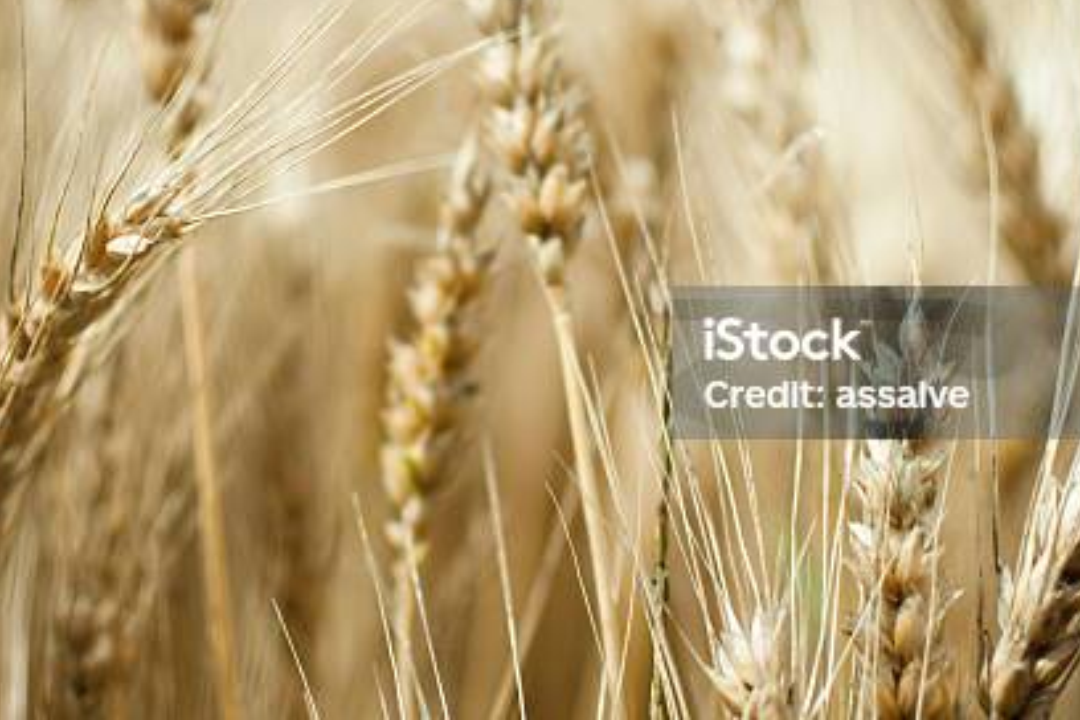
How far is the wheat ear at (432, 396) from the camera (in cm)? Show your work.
Endpoints: (479, 139), (395, 633)
Real size ≈ 7.8 cm
Size in pixels = √((479 − 395)² + (633 − 139)²) = 501 px
Focal length ≈ 3690 px
Distance from the camera = focal length × real size / size in pixels = 3690 × 7.8 / 501 = 57.4 cm
